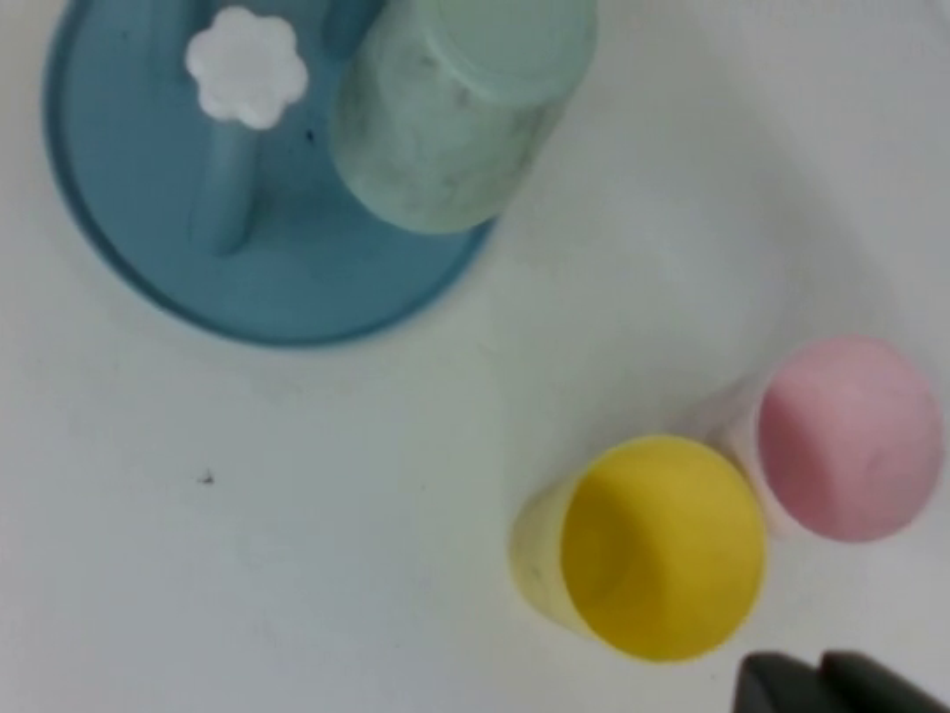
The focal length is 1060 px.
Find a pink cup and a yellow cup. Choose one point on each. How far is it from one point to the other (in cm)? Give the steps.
Pink cup: at (834, 435), depth ≈ 42.1 cm
Yellow cup: at (639, 553), depth ≈ 42.9 cm
Gap across the image ≈ 8.8 cm
Depth gap = 42.9 − 42.1 = 0.8 cm
Straight-line distance = √(gap across the image² + depth gap²) = √(8.8² + 0.8²) = 8.8 cm
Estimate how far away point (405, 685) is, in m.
0.420
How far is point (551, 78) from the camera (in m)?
0.301
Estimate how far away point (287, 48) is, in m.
0.288
